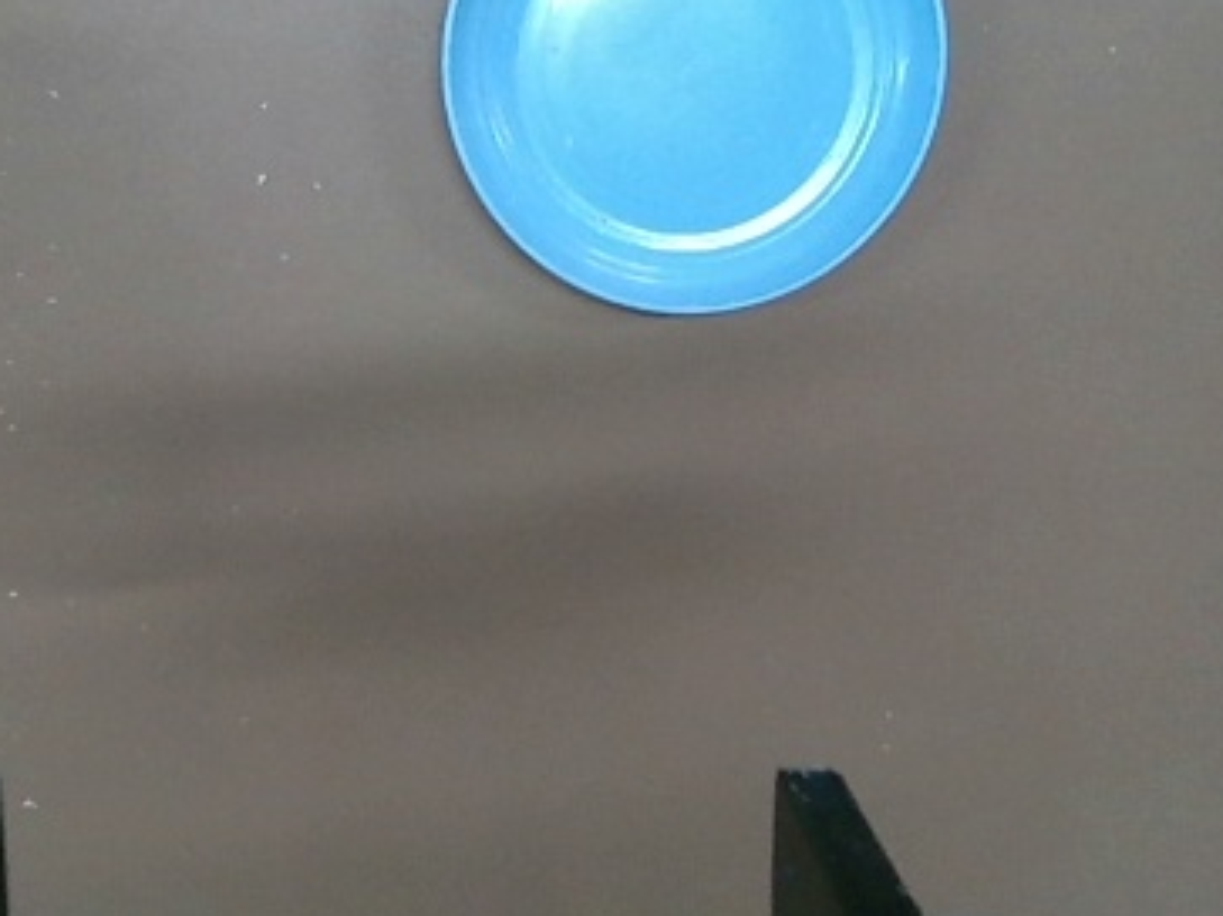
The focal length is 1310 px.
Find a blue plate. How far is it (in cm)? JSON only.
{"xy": [692, 38], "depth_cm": 52.5}
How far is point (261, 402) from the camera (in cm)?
55.6
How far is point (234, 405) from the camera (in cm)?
55.6
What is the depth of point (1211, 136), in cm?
54.2
